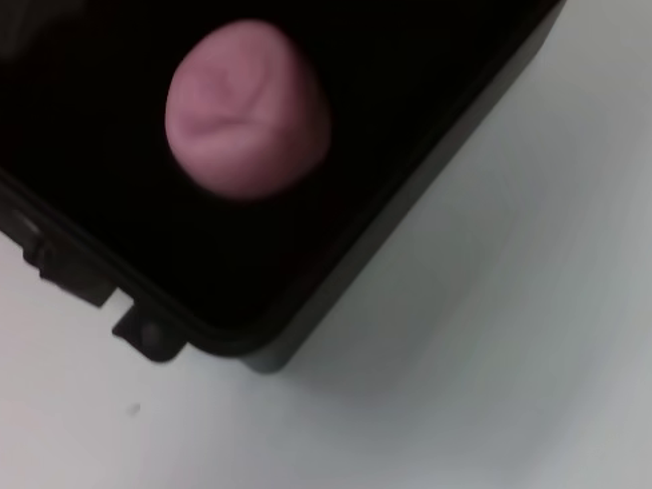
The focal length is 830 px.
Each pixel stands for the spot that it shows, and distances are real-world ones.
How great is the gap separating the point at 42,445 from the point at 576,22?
0.276 metres

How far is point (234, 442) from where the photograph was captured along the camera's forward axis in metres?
0.317

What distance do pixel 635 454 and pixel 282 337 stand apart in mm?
148

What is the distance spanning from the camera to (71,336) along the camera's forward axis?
336mm

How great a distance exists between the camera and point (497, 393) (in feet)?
1.031

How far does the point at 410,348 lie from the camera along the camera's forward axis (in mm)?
321

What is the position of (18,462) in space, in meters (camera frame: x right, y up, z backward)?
(-0.121, -0.086, -0.324)

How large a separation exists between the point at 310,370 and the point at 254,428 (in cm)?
3.1

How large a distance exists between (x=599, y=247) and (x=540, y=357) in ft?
0.161

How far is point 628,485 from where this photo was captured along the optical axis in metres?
0.304

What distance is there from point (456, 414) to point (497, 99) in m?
0.125

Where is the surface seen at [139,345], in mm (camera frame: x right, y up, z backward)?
(-53, -29, -234)

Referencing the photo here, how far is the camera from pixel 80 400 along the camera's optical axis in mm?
328

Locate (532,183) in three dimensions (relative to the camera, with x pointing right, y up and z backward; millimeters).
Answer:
(82, 24, -335)

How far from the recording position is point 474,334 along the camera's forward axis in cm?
32.1

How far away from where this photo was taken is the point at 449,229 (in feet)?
1.091

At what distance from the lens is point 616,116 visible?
34.0 cm
